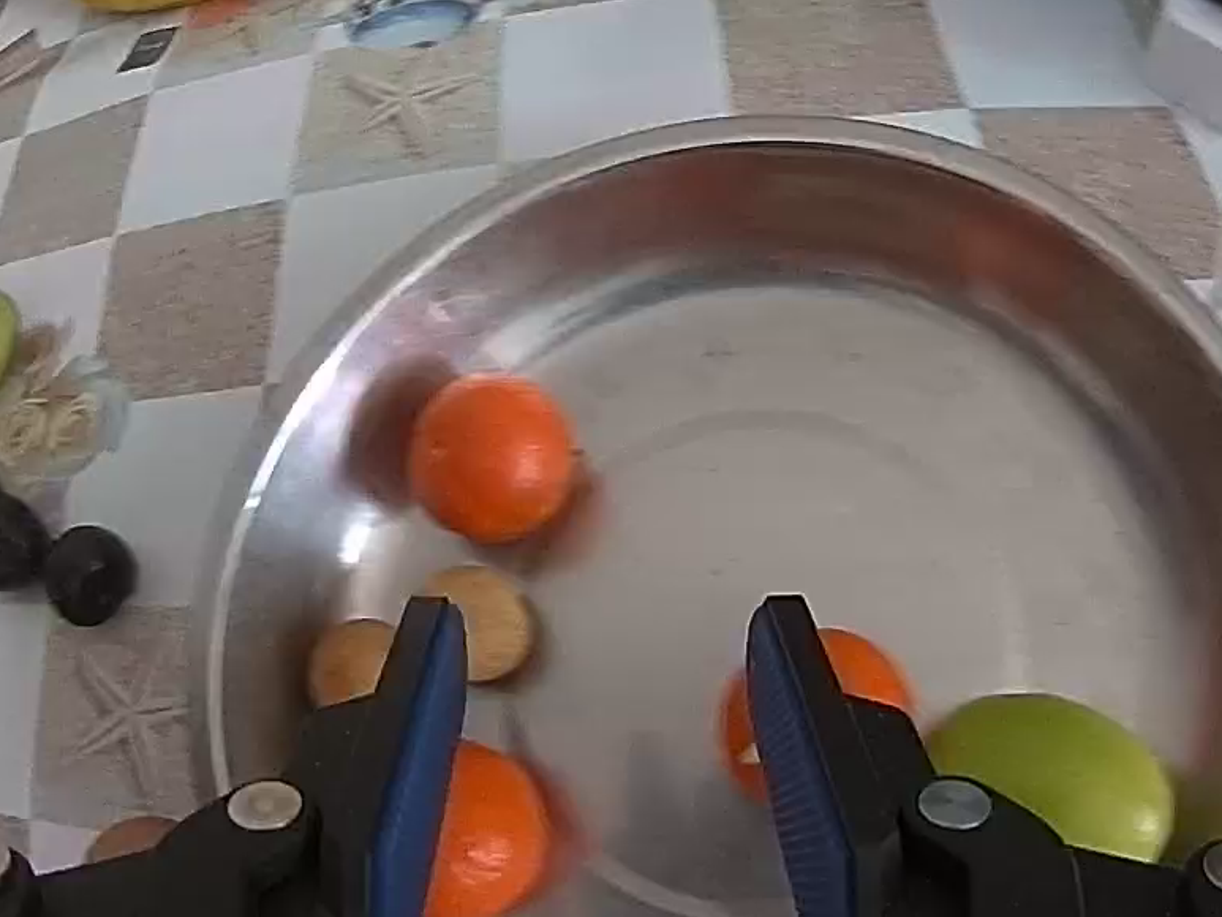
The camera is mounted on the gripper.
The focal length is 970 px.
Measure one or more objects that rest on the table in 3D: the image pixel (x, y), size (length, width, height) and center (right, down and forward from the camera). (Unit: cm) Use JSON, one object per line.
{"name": "black round fruit", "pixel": [89, 573], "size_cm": [2.4, 2.0, 1.8], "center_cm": [-13.5, 3.4, 23.0]}

